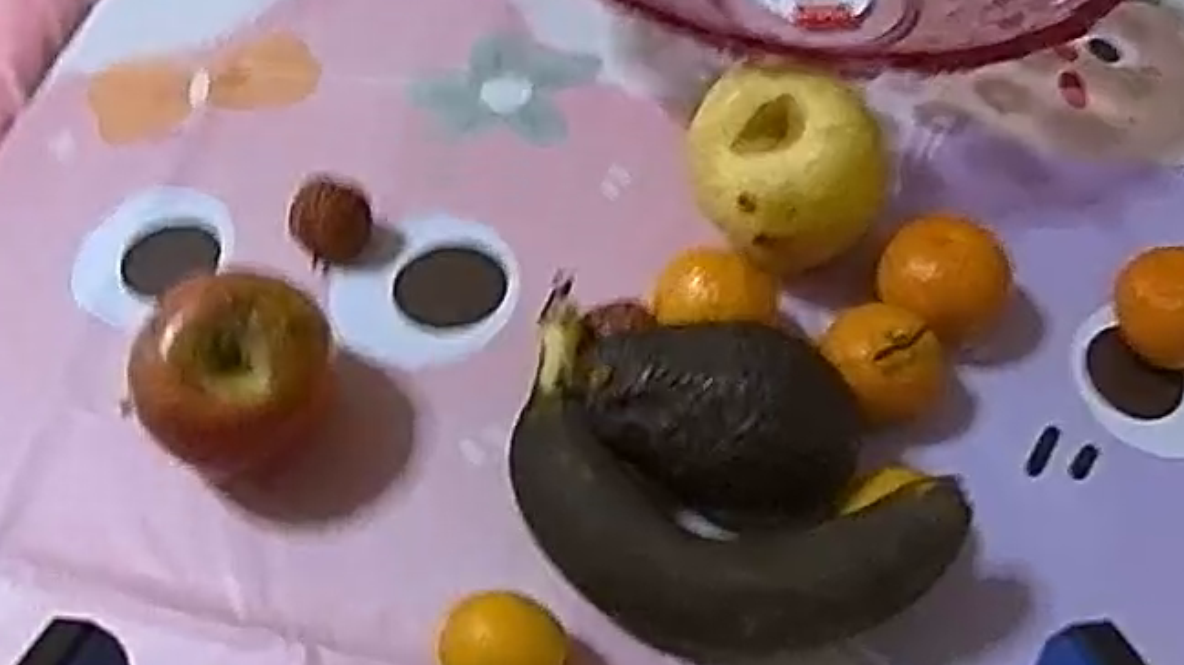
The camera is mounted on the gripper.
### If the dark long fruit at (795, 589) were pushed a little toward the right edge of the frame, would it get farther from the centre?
yes

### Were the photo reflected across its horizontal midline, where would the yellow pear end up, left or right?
right

